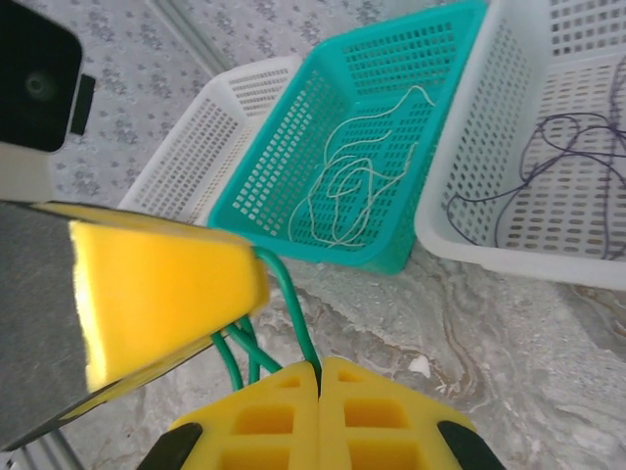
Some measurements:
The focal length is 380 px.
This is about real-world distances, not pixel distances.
> what is distance between pixel x=596, y=265 and pixel x=284, y=359
Reply in plain English.
Going straight from pixel x=596, y=265 to pixel x=284, y=359 covers 31.9 cm.
> how far away is pixel x=609, y=38 from the camera in this shot
Reply in plain English.
Pixel x=609, y=38 sits 40.3 cm from the camera.
> Tell me the distance from the viewpoint to pixel x=87, y=41. Reply in plain English.
Pixel x=87, y=41 sits 62.9 cm from the camera.
> Is the distance from the camera to pixel x=591, y=162 smaller than the distance from the camera to pixel x=610, y=392?
No
